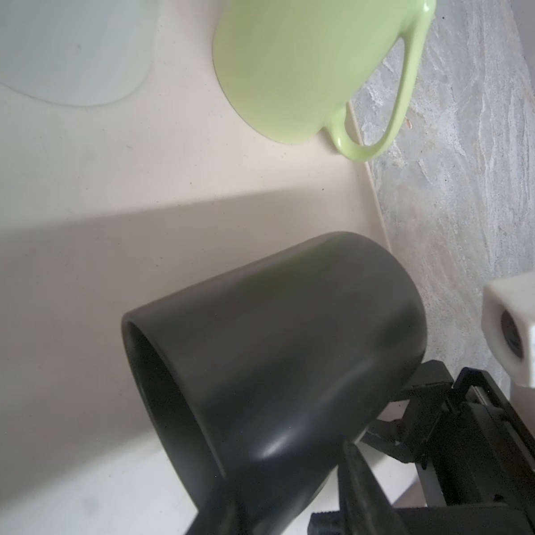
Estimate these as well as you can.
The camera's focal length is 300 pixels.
1. To reach the handle from the image centre, should the gripper move towards or away from the image's right edge?
Towards
2. If the picture were reflected across its vertical centre line, is the green mug then to the left or right of the handle?
Right
